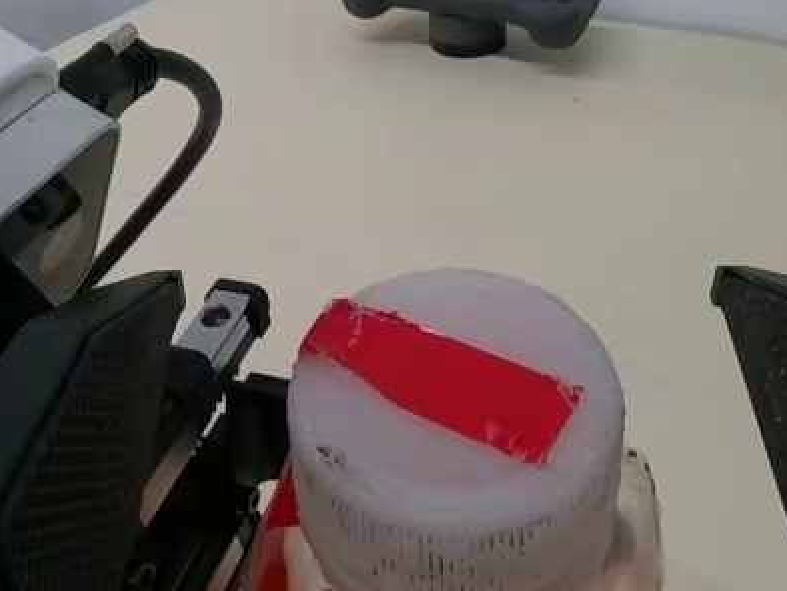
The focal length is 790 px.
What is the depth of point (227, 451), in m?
0.16
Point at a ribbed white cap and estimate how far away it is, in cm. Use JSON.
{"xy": [453, 541], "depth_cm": 8.3}
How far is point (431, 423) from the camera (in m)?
0.09
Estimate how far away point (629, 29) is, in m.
0.67
